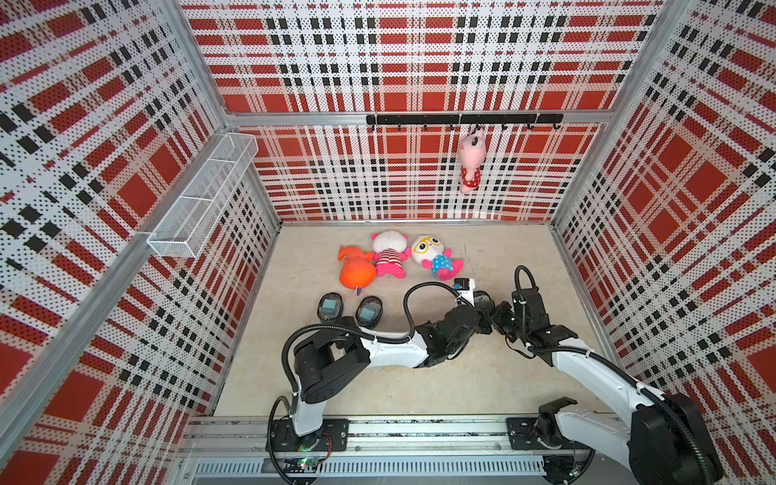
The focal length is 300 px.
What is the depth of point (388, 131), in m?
0.978
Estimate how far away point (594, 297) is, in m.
1.058
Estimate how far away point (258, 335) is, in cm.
92.2
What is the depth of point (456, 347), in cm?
66.9
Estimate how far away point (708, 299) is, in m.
0.653
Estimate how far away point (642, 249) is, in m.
0.832
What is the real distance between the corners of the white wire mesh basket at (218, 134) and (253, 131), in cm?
9.4
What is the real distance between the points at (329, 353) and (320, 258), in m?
0.651
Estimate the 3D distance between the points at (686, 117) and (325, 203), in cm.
112.7
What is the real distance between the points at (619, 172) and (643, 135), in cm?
12.1
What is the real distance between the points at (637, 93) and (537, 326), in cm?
73.7
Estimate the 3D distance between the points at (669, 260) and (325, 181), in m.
1.084
